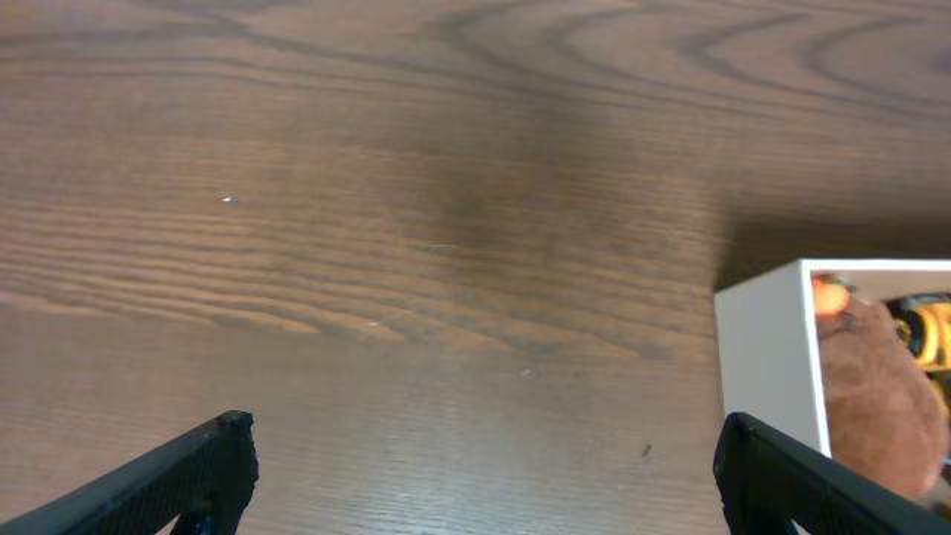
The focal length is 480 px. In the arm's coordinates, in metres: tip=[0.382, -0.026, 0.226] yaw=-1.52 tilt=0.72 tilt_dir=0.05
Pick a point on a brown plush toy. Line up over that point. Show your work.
Brown plush toy: at (883, 406)
Where the gripper would land: (476, 411)
Offset right in the picture ≈ 0.194 m
Offset up in the picture ≈ 0.005 m
Picture right, in the arm's axes = (cos(yaw), sin(yaw)) = (cos(-1.52), sin(-1.52)) = (0.051, -0.999)
Picture up, in the arm's axes = (-sin(yaw), cos(yaw)) = (0.999, 0.051)
Move = offset right · picture right + offset up · picture up = 0.194 · (0.051, -0.999) + 0.005 · (0.999, 0.051) = (0.015, -0.194) m
New position = tip + move = (0.382, -0.026) + (0.015, -0.194) = (0.397, -0.220) m
Length of the move = √(0.015² + (-0.194)²) = 0.195 m
Already lined up (within 0.02 m)? 0.195 ≥ 0.02, so no
